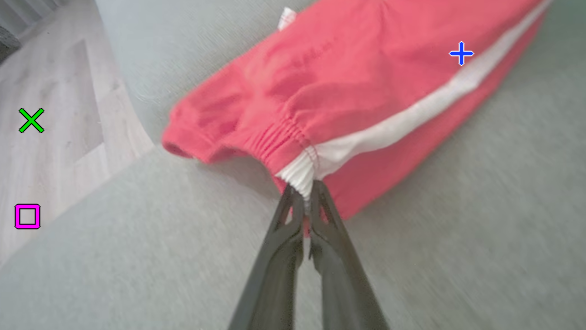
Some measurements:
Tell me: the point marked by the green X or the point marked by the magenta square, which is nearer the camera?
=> The point marked by the magenta square.
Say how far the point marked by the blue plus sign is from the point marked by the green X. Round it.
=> 178 cm.
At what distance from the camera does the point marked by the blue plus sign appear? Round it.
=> 16 cm.
